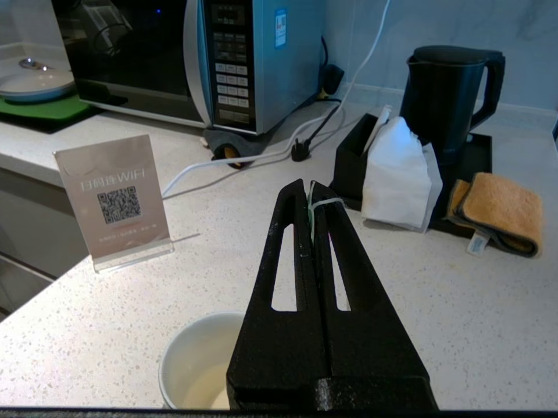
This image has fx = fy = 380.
Prompt: How far off is the folded orange cloth @ 500,212 from whoever took this picture? A rough figure will do.
Response: roughly 20 inches

Prompt: The white-lined cup @ 187,353 — depth? A rough figure will do.
Response: roughly 11 inches

Prompt: What depth does the camera see the black tissue box @ 350,168 at? A rough figure will do.
Response: roughly 21 inches

Prompt: Which sits further from the lens, point 172,263 or the black kettle @ 446,98?
Response: the black kettle @ 446,98

